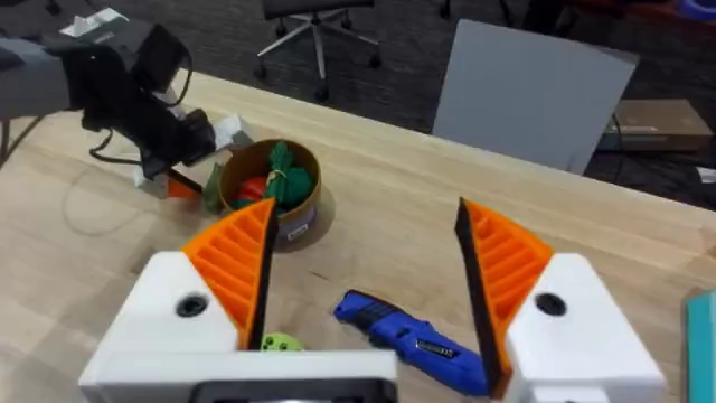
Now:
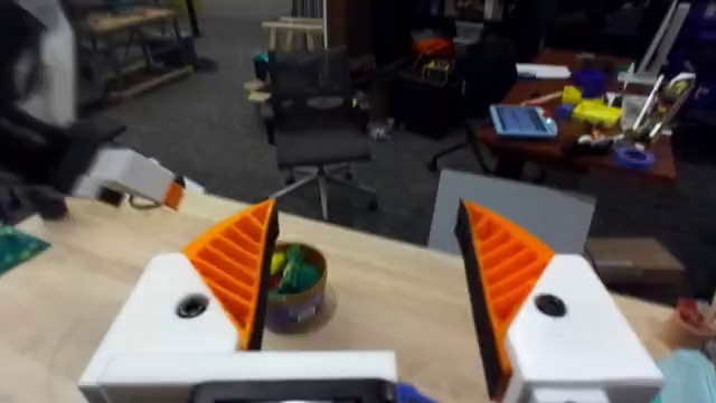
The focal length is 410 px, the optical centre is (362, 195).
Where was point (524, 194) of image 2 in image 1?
[554, 52]
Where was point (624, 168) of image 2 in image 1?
[687, 18]
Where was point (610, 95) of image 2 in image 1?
out of view
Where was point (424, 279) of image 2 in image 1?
[439, 180]
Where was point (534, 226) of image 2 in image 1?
[560, 91]
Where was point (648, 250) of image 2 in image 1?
[677, 113]
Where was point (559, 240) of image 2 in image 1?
[587, 106]
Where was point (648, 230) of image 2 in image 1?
[681, 88]
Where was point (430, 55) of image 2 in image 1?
out of view
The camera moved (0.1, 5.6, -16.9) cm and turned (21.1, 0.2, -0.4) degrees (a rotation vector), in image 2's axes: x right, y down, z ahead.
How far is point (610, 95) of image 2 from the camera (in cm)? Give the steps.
Same point in image 1: out of view, so can't triangulate
Depth ≈ 184.0 cm
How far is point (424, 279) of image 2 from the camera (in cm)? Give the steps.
Same point in image 1: (439, 180)
Lens distortion: small
Without the rotation = (439, 180) rotated by (-21.1, -0.2, 0.4) degrees = (441, 337)
Parallax in y = 337 - 279 = 58 px
Pixels from centre = 337 - 195 = 142 px
Depth = (focal length × move down - pixels from centre × move ahead) / parallax = (410 × 5.6 - 142 × (-16.9)) / 58 = (2296 - (-2399.8)) / 58 = 4695.8 / 58 = 81.0 cm
